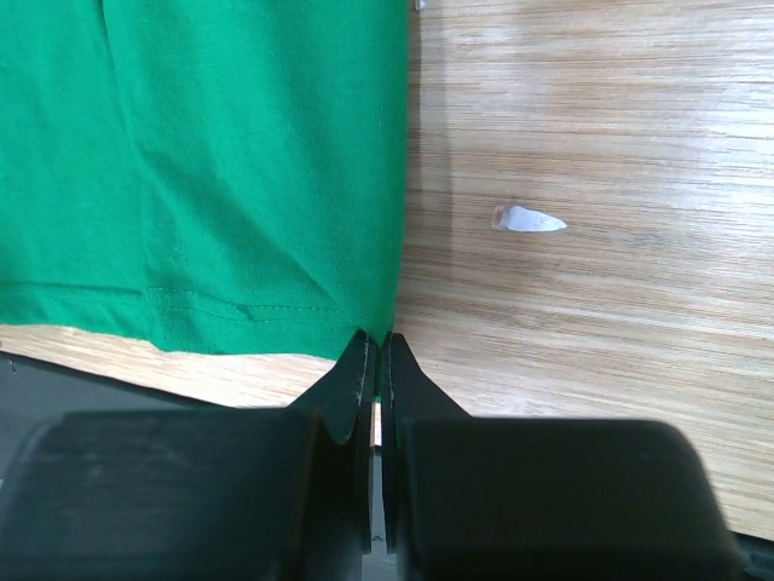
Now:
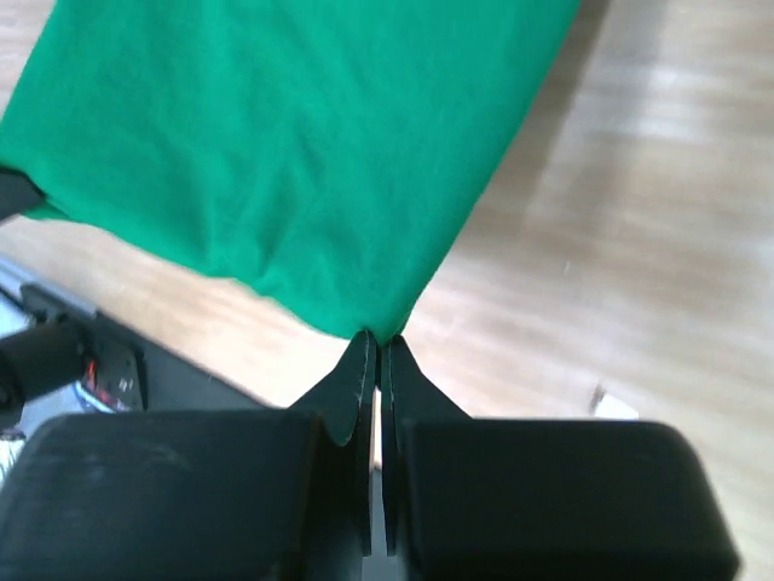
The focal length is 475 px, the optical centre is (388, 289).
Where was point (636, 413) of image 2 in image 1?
[563, 203]
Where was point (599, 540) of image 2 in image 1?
on the gripper
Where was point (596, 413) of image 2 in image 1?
[509, 223]
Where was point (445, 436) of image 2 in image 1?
on the gripper
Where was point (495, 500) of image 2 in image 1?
on the gripper
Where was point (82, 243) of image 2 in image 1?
out of view
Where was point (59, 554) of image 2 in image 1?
on the gripper
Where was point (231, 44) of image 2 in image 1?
out of view
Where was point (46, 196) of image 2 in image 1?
out of view
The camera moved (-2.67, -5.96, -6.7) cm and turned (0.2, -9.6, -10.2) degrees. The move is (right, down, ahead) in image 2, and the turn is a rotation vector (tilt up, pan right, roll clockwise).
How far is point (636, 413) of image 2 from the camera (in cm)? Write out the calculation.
Match in image 1: (563, 203)
Lens distortion: small
Corrected for the turn = (563, 203) rotated by (-0.2, 9.6, 10.2) degrees = (674, 240)
Disparity in y = 240 - 413 = -173 px
Pixels from centre = 240 - 289 = -49 px
Depth = (focal length × move down - pixels from centre × move ahead) / disparity = (475 × (-5.96) - (-49) × (-6.7)) / (-173) = (-2831 - 328.3) / (-173) = -3159.3 / (-173) = 18.3 cm
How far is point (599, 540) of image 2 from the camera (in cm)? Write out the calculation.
Match in image 1: it moves with the camera, so can't triangulate
Depth by eye ≈ 3.0 cm
